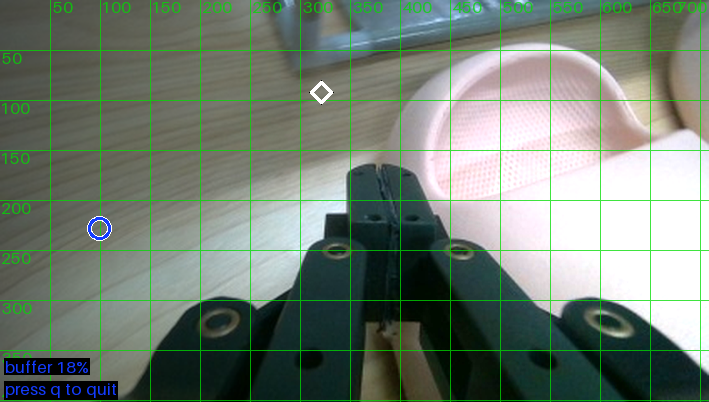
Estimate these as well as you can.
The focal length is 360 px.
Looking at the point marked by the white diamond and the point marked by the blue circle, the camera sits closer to the point marked by the blue circle.
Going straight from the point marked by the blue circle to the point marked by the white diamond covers 9 cm.
